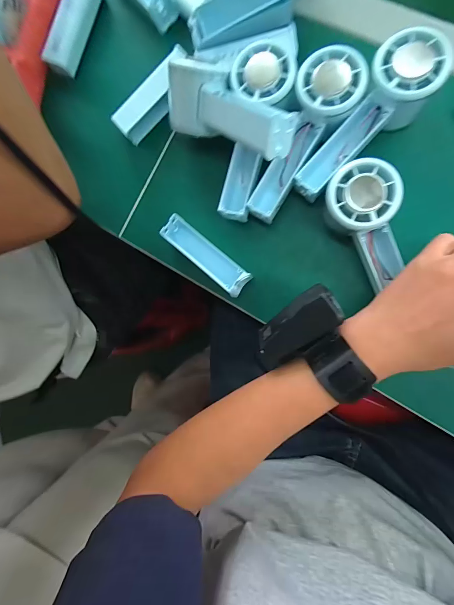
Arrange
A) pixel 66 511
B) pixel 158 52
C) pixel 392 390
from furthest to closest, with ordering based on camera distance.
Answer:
1. pixel 66 511
2. pixel 158 52
3. pixel 392 390

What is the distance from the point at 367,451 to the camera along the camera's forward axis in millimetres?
388

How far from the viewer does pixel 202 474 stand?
10.19 inches

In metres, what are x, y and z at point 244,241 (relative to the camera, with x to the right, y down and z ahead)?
(0.019, -0.066, 0.334)

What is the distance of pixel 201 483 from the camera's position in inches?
10.28

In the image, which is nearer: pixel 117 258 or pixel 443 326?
pixel 443 326

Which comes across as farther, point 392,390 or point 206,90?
point 392,390

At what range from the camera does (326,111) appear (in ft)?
0.863

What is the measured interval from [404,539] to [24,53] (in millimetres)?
644

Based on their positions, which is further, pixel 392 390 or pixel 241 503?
pixel 241 503

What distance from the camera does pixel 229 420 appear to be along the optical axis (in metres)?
0.260

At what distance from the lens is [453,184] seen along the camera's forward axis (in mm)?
297

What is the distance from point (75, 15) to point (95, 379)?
3.034 ft

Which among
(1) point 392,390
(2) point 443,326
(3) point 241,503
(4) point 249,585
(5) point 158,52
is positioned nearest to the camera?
(2) point 443,326

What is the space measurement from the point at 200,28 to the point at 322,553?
0.512 m

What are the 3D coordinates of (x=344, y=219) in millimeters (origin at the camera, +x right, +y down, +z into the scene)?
(98, -69, 258)

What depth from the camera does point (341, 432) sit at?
1.307ft

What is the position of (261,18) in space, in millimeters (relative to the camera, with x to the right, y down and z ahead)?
(34, -277, 295)

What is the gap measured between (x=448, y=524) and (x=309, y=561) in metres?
0.195

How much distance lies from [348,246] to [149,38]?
1.207 feet

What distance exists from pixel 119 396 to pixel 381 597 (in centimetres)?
103.3

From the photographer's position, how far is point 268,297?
1.093 feet

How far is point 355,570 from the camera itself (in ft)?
0.936
